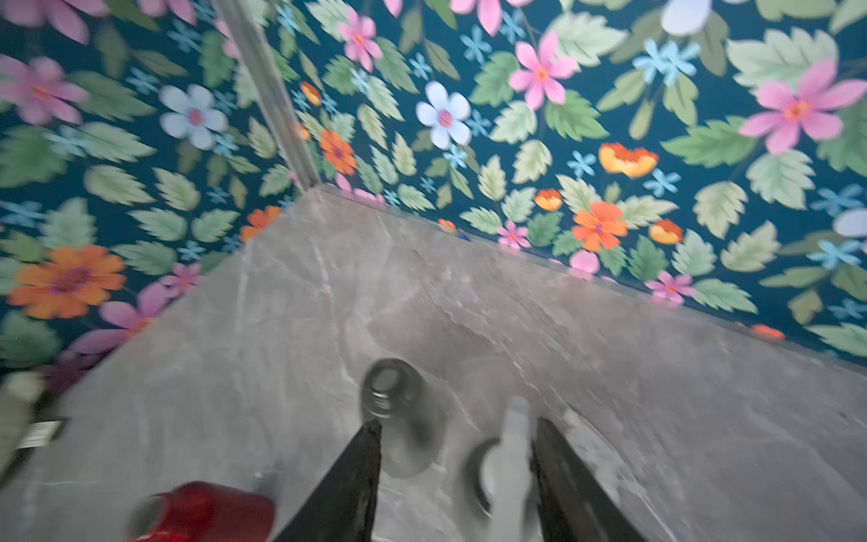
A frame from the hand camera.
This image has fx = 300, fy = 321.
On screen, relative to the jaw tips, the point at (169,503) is lower.
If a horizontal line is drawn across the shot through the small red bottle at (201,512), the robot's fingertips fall above it.
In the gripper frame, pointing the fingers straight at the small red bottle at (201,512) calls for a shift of 19 cm left and 17 cm down.
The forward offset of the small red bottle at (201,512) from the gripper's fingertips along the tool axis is 6 cm.
